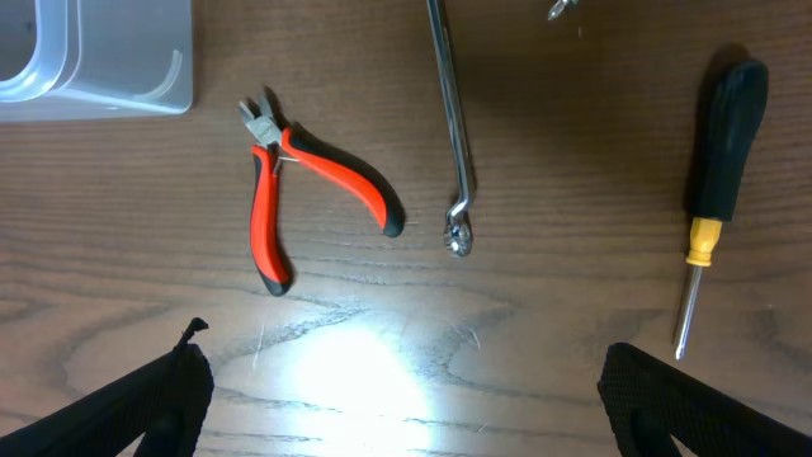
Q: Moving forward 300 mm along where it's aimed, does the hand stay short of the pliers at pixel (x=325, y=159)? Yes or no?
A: No
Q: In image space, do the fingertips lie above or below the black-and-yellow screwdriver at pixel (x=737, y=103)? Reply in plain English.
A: The fingertips appear below the black-and-yellow screwdriver at pixel (x=737, y=103) in the photo.
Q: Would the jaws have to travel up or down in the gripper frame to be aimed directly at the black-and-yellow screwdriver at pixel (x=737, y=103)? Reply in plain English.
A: For pointing at the black-and-yellow screwdriver at pixel (x=737, y=103), the required vertical shift in the end effector's frame is up.
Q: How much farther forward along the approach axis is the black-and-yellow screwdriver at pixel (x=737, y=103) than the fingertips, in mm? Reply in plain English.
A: For the fingertips to be even with the black-and-yellow screwdriver at pixel (x=737, y=103), the arm must advance 127 mm.
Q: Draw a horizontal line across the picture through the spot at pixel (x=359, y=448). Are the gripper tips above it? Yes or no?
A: Yes.
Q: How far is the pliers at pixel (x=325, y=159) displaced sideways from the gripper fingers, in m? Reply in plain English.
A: The TCP must translate sideways to align with the pliers at pixel (x=325, y=159), by 0.041 m to the left.
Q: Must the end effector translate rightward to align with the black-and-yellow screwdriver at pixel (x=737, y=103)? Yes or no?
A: Yes
